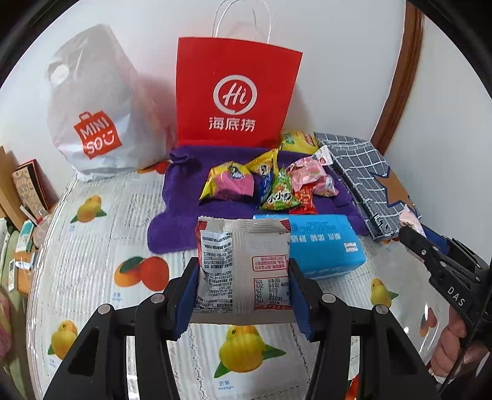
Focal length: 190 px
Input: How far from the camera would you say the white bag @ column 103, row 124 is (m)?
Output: ~0.240 m
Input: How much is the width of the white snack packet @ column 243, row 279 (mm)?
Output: ~51 mm
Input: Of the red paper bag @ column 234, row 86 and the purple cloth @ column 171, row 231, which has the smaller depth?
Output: The purple cloth
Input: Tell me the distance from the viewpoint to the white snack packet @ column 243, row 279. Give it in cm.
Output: ~10.1 cm
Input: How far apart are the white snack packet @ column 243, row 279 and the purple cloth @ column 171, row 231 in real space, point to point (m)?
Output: ~0.171 m
